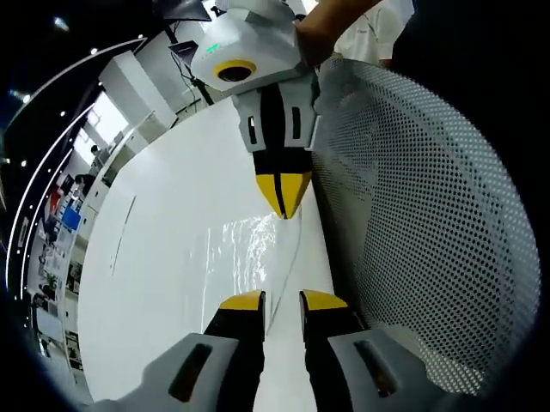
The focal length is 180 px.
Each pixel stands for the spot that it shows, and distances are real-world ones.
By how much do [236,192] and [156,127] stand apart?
14.862ft

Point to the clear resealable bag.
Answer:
[245,250]

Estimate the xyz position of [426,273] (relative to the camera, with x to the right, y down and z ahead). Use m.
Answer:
(0.113, 0.051, 0.100)

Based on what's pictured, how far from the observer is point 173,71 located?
3196 mm

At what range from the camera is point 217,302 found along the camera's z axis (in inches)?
8.33

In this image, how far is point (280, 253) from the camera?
0.224 m

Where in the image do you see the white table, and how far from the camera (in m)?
(172,197), 0.384 m

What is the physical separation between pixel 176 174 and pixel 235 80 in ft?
1.392

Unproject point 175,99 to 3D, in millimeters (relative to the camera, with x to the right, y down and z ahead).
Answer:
(-2919, -2991, 3815)

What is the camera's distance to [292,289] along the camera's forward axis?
0.194m

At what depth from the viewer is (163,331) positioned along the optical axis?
20.3cm

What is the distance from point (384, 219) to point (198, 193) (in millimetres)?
338

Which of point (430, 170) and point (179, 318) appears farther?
point (179, 318)

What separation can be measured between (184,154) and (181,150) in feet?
0.164

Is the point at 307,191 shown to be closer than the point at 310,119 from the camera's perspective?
No

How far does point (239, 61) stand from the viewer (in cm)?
7.9

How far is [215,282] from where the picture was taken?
0.229 m

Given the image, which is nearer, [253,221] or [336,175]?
[336,175]

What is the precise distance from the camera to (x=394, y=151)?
0.445 ft
